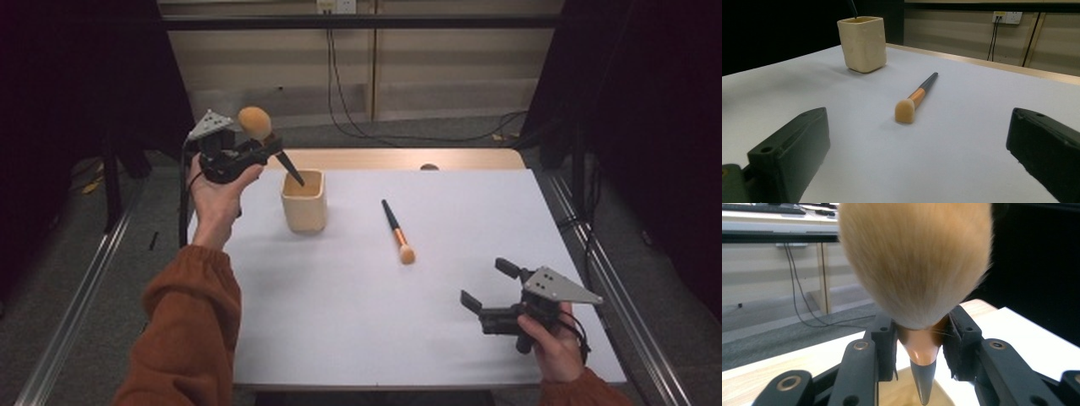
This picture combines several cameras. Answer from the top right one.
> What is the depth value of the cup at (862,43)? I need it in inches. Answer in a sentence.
The estimated depth of the cup at (862,43) from the camera is 14.8 in.
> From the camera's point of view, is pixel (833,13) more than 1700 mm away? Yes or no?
no
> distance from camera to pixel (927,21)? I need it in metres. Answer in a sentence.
Pixel (927,21) lies at roughly 1.569 m from the camera.
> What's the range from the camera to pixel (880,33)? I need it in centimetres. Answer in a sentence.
The distance from the camera to pixel (880,33) is 39.7 cm.
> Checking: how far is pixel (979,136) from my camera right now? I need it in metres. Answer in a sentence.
Seen from the camera, pixel (979,136) lies at a depth of 0.227 m.
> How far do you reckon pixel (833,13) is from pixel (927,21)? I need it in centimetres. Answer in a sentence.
A straight line from pixel (833,13) to pixel (927,21) would be 89.3 cm long.
